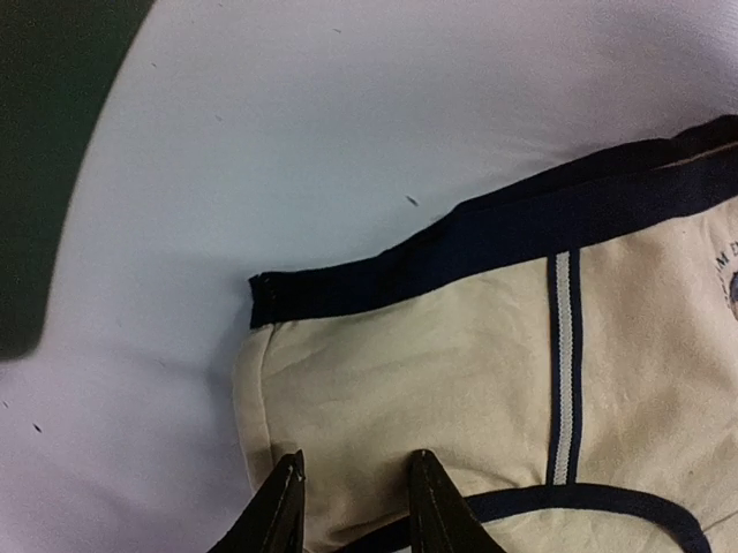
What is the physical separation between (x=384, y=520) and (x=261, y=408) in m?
0.044

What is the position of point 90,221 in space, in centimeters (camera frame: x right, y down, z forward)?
(-10.1, -1.8, 12.4)

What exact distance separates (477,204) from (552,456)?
7.0 cm

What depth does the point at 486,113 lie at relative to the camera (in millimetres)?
102

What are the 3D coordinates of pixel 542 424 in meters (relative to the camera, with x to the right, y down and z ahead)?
(0.047, 0.040, 0.087)

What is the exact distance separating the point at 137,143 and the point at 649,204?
167 mm

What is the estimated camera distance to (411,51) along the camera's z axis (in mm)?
108

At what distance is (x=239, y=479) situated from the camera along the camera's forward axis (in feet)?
0.342

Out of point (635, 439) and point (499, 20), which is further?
point (499, 20)

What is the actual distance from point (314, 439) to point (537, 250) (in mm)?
75

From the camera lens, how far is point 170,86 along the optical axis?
0.124 metres

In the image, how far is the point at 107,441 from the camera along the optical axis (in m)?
0.114

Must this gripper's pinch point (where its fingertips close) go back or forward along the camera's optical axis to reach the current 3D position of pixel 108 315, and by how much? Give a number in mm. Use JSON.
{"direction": "forward", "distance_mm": 25}

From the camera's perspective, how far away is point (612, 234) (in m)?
0.090

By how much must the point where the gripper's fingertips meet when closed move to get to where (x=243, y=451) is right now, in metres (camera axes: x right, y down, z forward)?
(-0.031, -0.003, 0.003)

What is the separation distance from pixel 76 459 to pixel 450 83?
0.192 metres

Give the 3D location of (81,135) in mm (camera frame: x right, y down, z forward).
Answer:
(-116, -56, 131)

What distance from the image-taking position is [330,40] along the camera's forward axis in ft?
0.372

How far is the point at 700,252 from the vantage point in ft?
0.263

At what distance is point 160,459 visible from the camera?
11.0cm

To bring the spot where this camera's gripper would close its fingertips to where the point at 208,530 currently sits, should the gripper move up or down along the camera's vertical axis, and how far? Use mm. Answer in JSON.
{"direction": "down", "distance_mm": 34}

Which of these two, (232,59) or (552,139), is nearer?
(552,139)

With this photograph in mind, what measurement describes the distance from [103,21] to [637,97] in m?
0.203

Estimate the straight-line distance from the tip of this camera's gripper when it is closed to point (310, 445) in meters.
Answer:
0.014
